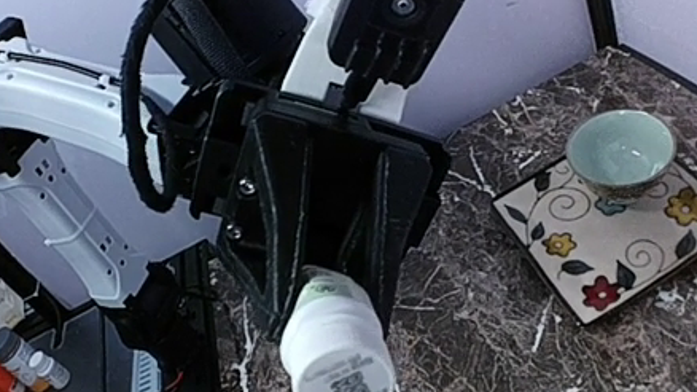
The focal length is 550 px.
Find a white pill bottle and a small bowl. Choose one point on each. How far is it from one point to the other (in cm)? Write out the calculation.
White pill bottle: at (336, 359), depth ≈ 12.6 cm
Small bowl: at (623, 152), depth ≈ 50.0 cm
Offset in the image plane ≈ 37.5 cm
Depth offset = 50.0 − 12.6 = 37.4 cm
Total distance = √(offset in the image plane² + depth offset²) = √(37.5² + 37.4²) = 53.0 cm
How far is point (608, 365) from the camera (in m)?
0.40
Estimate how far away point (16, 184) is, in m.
0.46
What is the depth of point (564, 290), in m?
0.46
